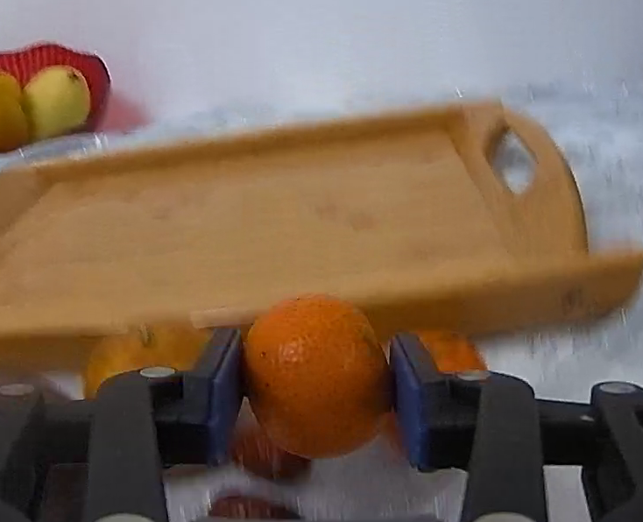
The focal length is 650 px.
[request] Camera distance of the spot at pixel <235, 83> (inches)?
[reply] About 30.3 in.
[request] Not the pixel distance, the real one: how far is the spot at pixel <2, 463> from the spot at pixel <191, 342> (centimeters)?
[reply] About 13.0 cm.
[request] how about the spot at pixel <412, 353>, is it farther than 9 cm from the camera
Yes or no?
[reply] Yes.
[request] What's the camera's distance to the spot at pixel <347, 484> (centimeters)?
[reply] About 18.6 cm.
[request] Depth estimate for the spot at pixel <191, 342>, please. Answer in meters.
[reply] About 0.199 m.
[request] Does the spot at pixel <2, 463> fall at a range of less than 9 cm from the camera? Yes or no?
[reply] Yes.
